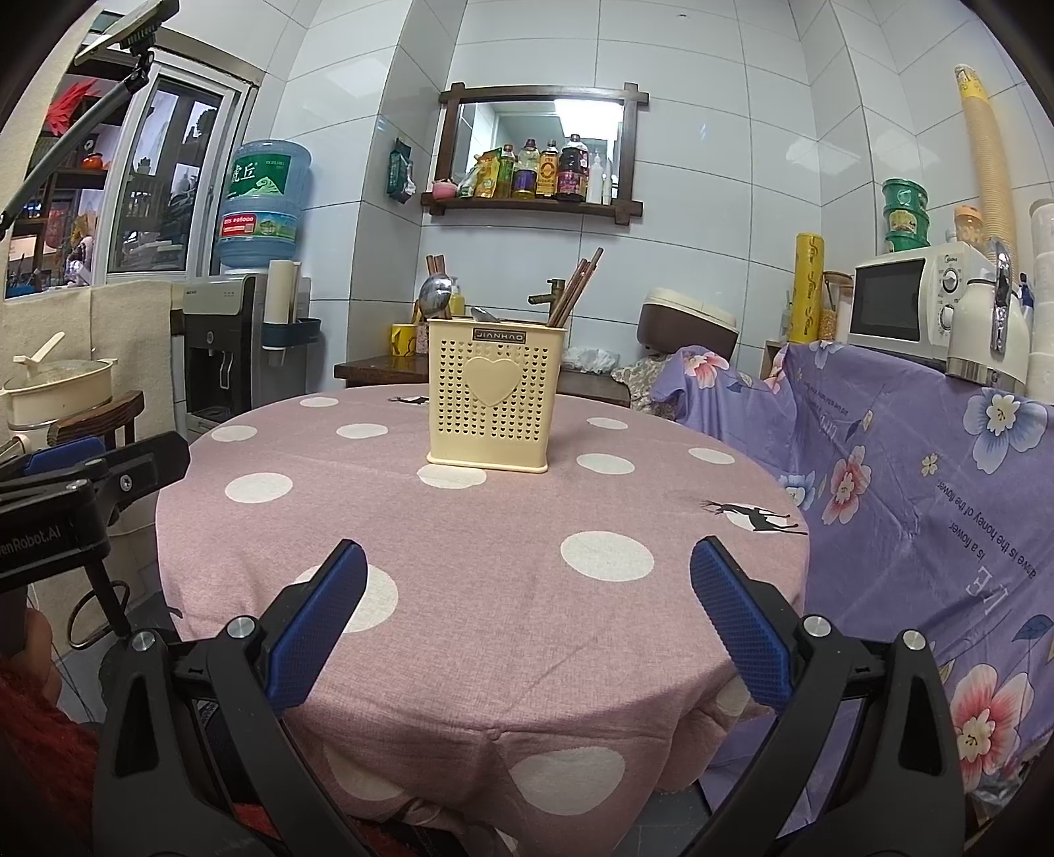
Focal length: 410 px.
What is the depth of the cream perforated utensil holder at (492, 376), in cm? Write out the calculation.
True span ≈ 13.0 cm
Opposite edges: (429, 388), (554, 400)
Span in pixels = √((554 − 429)² + (400 − 388)²) = 126 px
Distance = focal length × true span / span in pixels = 410 × 13.0 / 126 = 42.3 cm
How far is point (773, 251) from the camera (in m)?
1.139
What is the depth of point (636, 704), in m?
0.159
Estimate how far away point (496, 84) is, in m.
1.154
